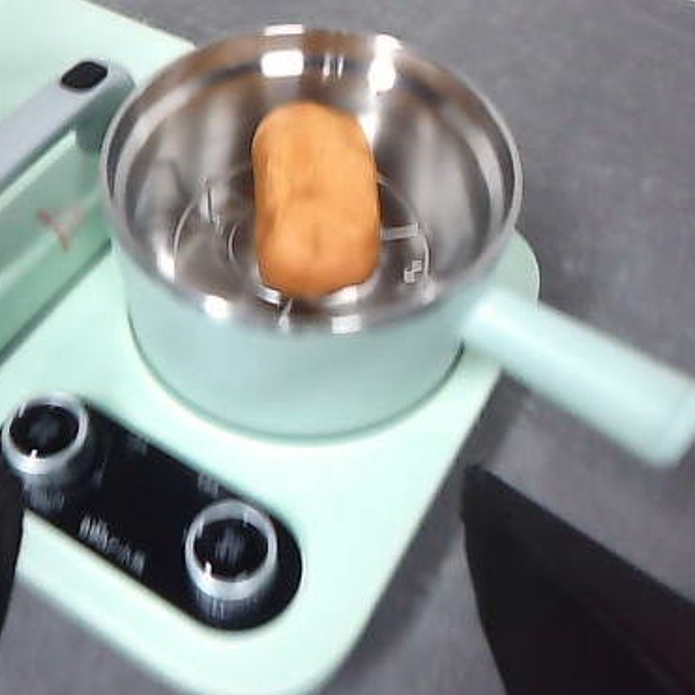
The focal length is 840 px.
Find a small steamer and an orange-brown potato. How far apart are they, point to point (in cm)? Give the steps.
Small steamer: pixel (265, 358), depth ≈ 29.3 cm
Orange-brown potato: pixel (313, 199), depth ≈ 31.0 cm
Gap in the image plane ≈ 6.0 cm
Depth gap = 31.0 - 29.3 = 1.7 cm
Straight-line distance = sqrt(gap in the image plane^2 + depth gap^2) = sqrt(6.0^2 + 1.7^2) = 6.2 cm
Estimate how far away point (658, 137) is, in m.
0.526
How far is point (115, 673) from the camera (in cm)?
34.4
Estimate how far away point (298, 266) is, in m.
0.313
